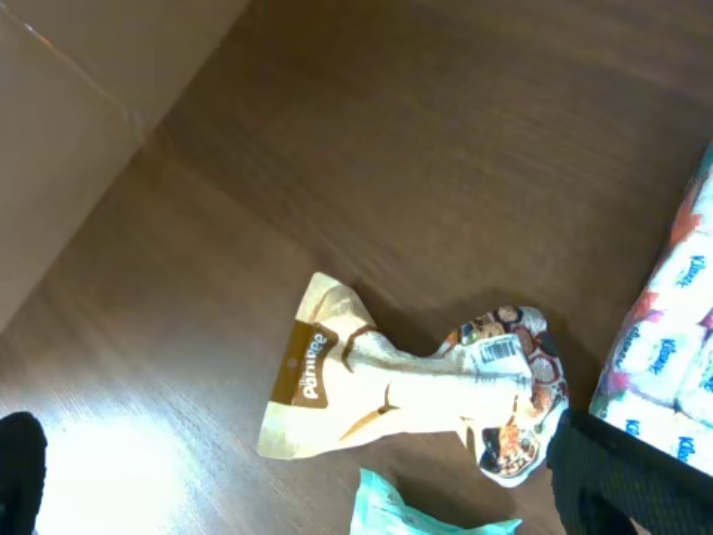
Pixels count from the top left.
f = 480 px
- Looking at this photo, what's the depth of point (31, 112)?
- 0.441 m
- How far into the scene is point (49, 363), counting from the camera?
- 0.503 m
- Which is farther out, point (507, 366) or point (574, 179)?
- point (574, 179)
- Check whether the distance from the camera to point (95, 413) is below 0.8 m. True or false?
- true
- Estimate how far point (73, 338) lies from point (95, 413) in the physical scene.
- 0.092 m
